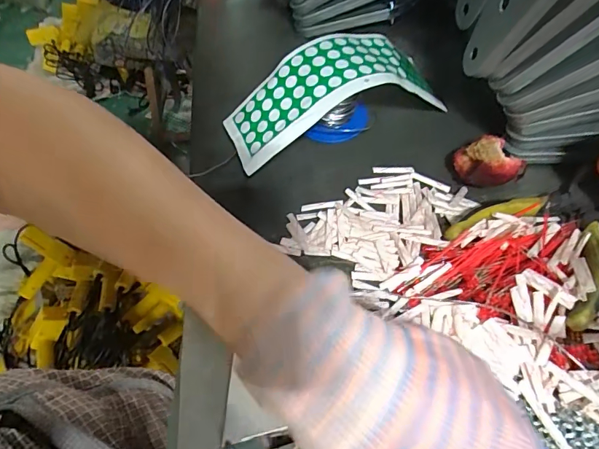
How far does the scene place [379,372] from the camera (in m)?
0.14

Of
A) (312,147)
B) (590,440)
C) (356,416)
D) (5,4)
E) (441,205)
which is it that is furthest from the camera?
(5,4)

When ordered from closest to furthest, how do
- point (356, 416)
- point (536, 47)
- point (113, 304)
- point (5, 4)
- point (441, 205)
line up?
point (356, 416) → point (536, 47) → point (441, 205) → point (113, 304) → point (5, 4)

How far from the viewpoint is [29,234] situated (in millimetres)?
962

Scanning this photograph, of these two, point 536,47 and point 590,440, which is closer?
point 590,440

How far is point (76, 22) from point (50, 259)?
1.11m

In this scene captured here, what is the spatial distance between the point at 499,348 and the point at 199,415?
17.8cm

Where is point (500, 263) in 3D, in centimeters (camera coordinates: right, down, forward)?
(13.1, 2.5, 27.6)

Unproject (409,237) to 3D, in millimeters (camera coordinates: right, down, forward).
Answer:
(78, 9, 298)

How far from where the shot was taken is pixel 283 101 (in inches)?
12.81

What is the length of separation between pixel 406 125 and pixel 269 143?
0.427 feet

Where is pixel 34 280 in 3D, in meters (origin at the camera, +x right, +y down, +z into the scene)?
(-0.603, 0.129, 0.963)

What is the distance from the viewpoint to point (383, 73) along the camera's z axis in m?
0.31

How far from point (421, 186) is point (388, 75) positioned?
3.47 inches

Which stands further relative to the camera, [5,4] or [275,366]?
[5,4]

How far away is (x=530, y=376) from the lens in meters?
0.24

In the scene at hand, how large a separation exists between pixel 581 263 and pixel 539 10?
0.16 m

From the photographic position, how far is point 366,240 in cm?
29.8

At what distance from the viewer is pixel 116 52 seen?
102.2cm

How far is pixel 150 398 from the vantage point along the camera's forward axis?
1.369ft

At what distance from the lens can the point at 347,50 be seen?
327 mm

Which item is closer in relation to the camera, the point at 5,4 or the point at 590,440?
the point at 590,440

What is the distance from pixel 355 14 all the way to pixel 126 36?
703 millimetres
